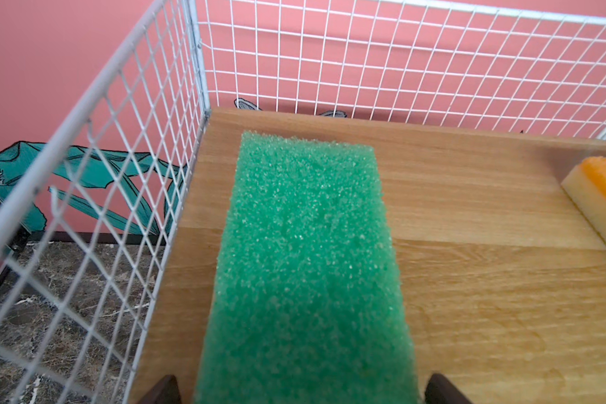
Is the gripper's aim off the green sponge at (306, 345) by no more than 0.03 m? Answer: yes
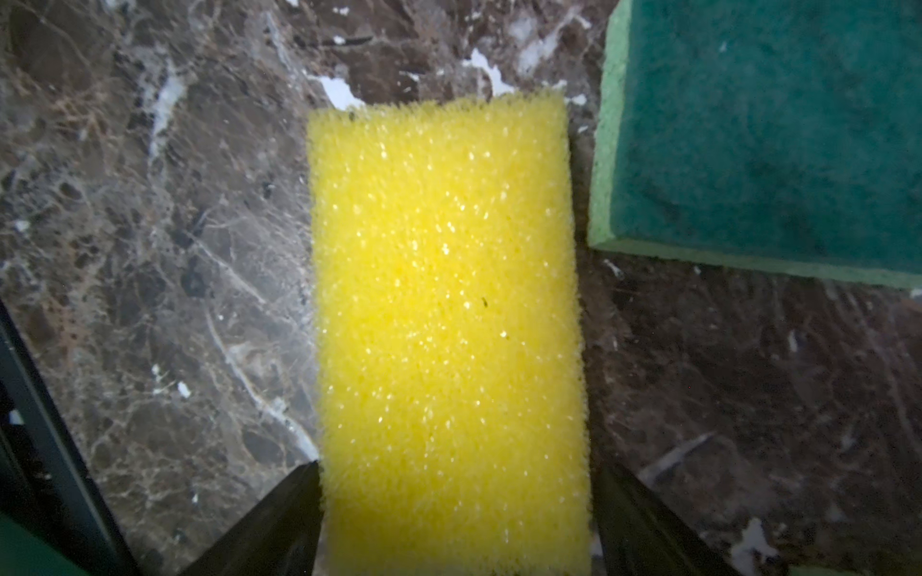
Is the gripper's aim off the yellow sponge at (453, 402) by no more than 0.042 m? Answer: yes
